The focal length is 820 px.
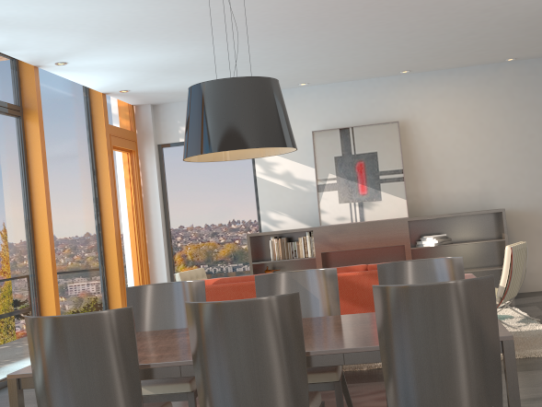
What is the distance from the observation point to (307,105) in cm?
1151

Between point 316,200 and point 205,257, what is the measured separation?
1807 mm

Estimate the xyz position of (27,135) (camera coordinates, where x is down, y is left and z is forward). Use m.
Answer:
(-0.71, 2.54, 8.56)

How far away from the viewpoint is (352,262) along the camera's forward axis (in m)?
10.7

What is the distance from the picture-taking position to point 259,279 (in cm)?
468

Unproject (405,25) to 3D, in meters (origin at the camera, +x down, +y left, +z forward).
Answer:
(-1.82, -1.38, 8.32)

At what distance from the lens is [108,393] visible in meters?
3.33

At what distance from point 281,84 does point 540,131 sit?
3.58 m

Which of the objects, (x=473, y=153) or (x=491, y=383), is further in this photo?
(x=473, y=153)

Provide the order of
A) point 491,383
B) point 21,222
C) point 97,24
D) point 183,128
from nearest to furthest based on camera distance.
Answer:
point 491,383 → point 97,24 → point 21,222 → point 183,128

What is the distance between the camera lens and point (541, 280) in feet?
36.0

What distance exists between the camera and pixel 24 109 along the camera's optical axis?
856 cm

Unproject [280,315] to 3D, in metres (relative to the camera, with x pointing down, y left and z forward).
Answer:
(0.44, -0.04, 3.21)

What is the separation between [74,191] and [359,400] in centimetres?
537

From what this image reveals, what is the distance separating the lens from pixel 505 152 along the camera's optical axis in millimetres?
11072

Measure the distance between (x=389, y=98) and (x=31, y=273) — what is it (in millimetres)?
5469

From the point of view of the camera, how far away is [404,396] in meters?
3.18

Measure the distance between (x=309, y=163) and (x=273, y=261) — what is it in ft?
5.09

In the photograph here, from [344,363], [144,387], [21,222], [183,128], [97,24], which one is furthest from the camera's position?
[183,128]

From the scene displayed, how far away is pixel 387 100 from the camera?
11334mm

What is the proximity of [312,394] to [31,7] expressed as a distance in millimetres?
4285

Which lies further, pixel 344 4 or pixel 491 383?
pixel 344 4

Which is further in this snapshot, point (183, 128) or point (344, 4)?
point (183, 128)
